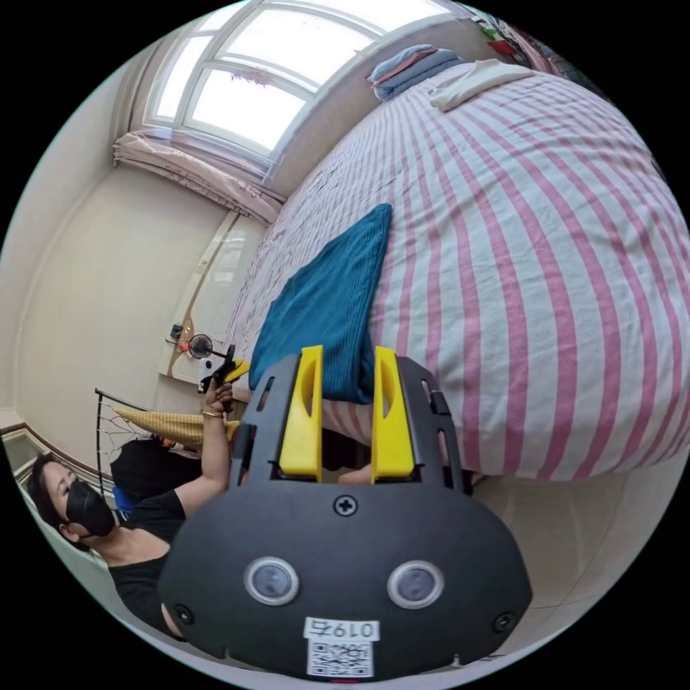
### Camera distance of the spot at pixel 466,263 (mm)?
182 millimeters.

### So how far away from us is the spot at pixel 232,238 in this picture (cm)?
205.0 centimeters.

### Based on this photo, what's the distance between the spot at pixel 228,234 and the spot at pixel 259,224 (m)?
0.444 meters.

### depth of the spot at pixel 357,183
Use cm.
53.3 centimeters.

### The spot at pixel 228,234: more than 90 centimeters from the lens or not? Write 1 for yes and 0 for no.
1

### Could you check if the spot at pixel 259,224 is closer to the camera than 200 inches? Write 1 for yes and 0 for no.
1

